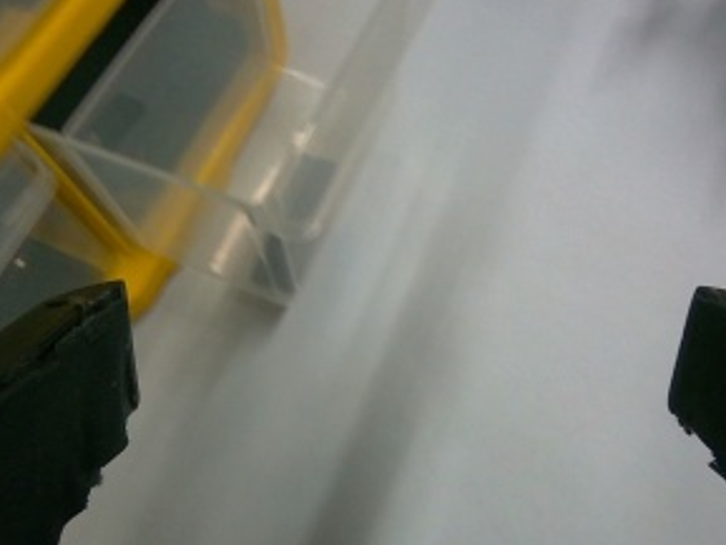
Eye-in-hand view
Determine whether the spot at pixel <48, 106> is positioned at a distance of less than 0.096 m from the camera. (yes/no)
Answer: no
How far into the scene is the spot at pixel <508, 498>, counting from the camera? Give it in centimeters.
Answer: 20.8 cm
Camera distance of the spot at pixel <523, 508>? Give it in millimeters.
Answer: 206 mm
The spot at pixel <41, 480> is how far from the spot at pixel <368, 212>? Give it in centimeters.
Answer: 20.8 cm
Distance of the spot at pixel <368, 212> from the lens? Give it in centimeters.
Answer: 26.0 cm
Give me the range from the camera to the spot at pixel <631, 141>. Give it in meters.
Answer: 0.275 m
